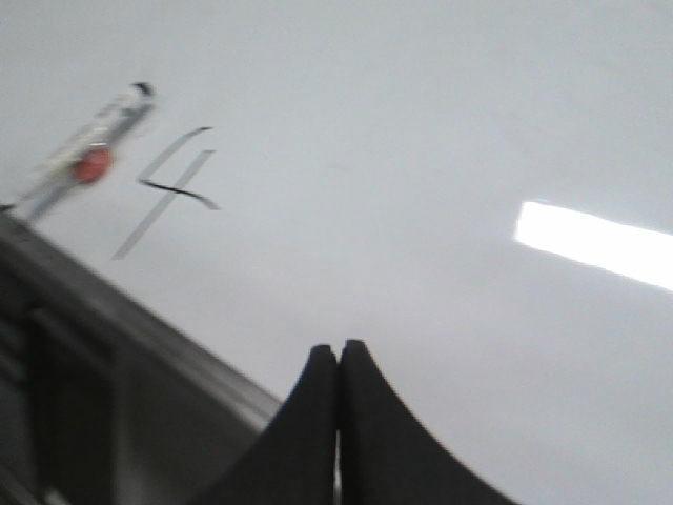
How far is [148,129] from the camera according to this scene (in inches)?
15.30

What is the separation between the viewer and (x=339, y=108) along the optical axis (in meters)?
0.340

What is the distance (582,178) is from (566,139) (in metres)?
0.026

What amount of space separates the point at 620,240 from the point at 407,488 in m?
0.231

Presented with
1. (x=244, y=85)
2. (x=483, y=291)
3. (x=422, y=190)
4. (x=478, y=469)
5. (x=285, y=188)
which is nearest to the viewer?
(x=478, y=469)

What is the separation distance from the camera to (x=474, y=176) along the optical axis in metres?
0.289

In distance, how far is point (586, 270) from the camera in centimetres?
25.1

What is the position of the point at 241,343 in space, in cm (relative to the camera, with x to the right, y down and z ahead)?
(-5.5, 5.7, 28.7)

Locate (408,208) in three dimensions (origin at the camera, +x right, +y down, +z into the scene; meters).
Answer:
(0.039, -0.019, 0.293)

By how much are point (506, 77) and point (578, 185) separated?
84 millimetres

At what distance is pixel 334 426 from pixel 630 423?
7.60 inches

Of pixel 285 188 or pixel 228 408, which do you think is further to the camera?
pixel 285 188

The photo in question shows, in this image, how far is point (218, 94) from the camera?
1.251 ft

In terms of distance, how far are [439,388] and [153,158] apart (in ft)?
0.843

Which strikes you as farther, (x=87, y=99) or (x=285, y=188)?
(x=87, y=99)

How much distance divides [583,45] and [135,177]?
0.304 metres

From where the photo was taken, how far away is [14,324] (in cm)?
49.4

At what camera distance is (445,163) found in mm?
298

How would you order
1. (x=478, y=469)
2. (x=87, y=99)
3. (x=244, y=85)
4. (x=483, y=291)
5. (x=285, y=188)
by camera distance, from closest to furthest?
(x=478, y=469), (x=483, y=291), (x=285, y=188), (x=244, y=85), (x=87, y=99)

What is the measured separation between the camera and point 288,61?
372 mm

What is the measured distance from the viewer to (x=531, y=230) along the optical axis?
267 mm

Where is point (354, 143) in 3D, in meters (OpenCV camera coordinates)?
(0.009, -0.062, 0.324)
